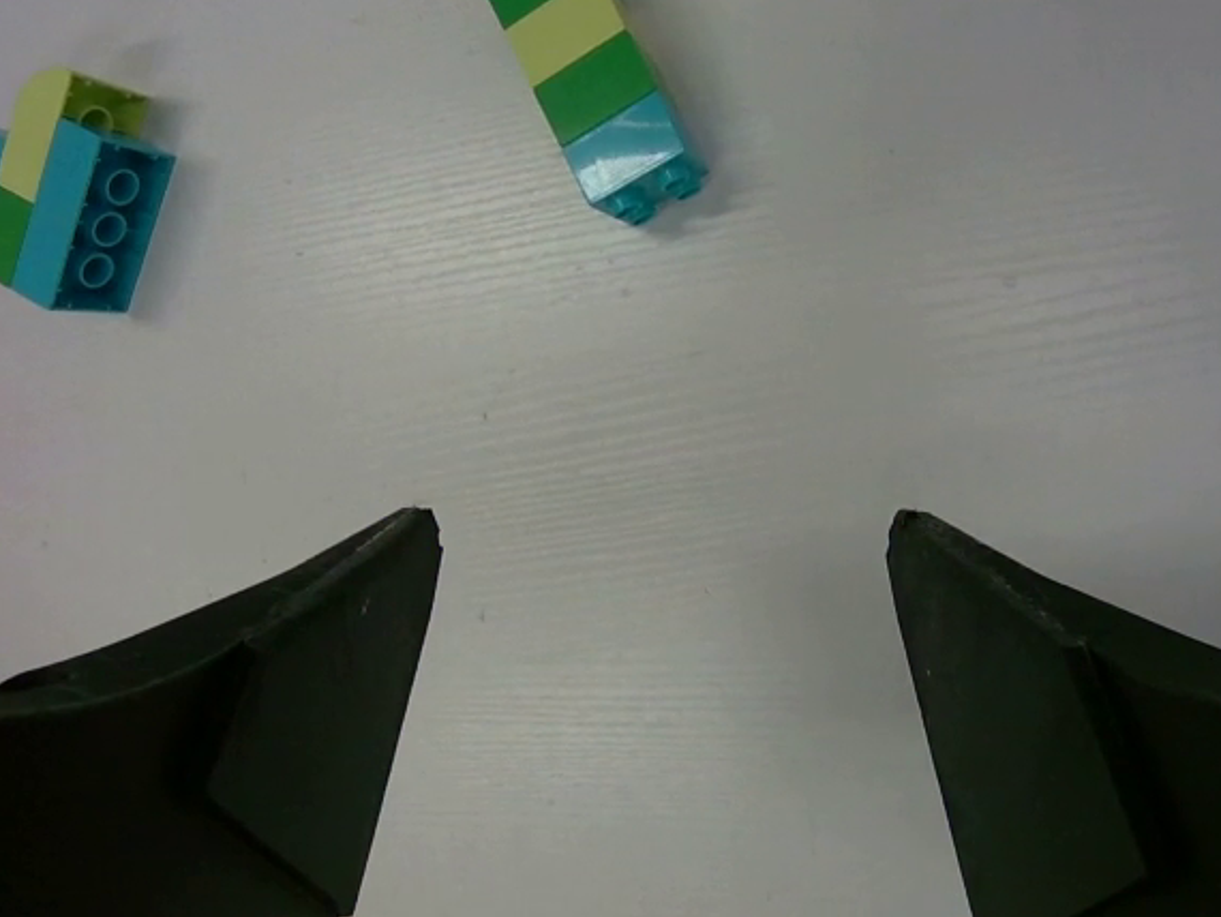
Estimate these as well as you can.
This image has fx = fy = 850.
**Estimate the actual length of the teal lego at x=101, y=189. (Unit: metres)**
Around 0.064 m

